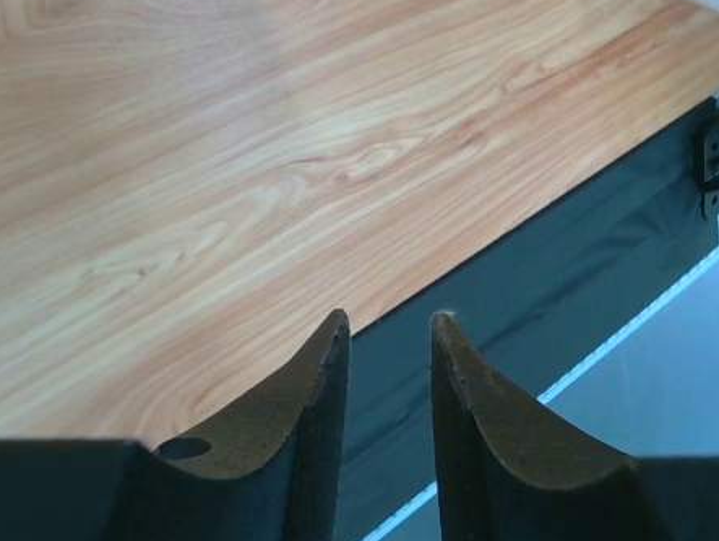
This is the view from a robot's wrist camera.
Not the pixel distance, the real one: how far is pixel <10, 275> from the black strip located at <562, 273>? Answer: about 10.8 inches
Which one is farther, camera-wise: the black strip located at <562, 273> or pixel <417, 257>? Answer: the black strip located at <562, 273>
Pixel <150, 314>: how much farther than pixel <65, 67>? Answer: about 1.8 inches
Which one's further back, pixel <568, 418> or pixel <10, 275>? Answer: pixel <568, 418>
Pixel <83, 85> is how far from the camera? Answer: about 8.0 inches
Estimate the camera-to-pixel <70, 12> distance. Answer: about 7.6 inches
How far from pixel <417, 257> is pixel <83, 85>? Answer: about 6.4 inches
